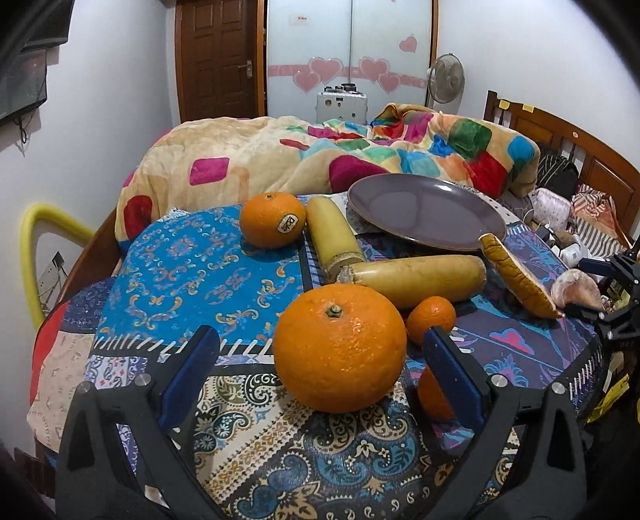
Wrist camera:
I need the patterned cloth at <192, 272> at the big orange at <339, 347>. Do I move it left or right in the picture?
right

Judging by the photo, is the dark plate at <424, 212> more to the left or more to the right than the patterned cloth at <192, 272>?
right

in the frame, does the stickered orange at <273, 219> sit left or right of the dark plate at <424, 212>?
left

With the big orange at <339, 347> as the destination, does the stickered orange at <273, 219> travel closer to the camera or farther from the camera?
closer

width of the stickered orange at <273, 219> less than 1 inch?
no

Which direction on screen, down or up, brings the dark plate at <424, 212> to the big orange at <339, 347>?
down

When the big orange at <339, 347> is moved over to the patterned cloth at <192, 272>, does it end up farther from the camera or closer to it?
farther

